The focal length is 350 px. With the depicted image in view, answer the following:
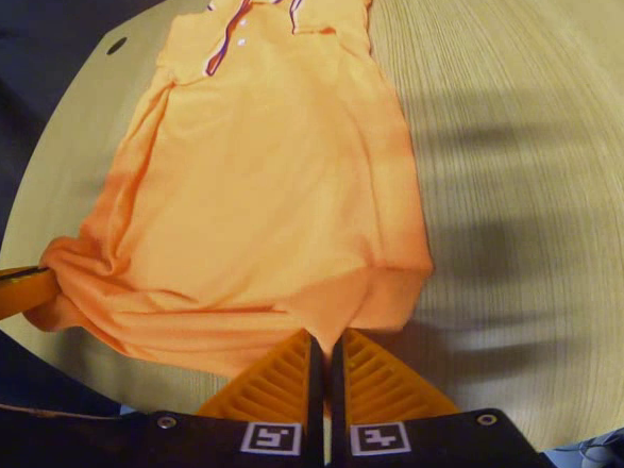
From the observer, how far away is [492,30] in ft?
0.670

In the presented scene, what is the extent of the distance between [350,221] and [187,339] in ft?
0.436

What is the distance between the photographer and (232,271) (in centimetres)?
21.4

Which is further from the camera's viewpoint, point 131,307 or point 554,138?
point 131,307

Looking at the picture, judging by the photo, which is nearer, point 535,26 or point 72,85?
point 535,26

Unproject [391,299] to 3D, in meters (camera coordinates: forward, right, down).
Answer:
(0.170, 0.041, 0.039)

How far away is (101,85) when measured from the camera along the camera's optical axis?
1.430ft

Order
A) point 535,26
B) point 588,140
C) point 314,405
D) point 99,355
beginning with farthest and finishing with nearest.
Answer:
point 99,355 → point 535,26 → point 588,140 → point 314,405

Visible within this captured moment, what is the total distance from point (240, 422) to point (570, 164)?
0.215m

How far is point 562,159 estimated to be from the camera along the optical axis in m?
0.159

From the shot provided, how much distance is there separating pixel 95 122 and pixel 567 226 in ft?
1.749

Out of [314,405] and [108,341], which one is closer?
[314,405]

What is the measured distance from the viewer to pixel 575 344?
0.129 m

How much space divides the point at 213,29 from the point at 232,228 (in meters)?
0.303

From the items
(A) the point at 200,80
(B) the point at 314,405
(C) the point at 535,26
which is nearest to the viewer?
(B) the point at 314,405

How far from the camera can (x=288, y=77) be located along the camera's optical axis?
10.15 inches

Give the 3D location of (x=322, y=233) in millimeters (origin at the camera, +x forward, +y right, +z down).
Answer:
(199, 6, 0)

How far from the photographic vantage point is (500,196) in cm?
17.0

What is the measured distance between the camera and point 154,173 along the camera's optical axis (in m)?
0.275

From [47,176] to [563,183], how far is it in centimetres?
60.9

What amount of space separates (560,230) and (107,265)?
1.059ft

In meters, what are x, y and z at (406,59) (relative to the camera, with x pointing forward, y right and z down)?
(0.226, 0.075, -0.153)

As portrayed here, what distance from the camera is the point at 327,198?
20.7cm
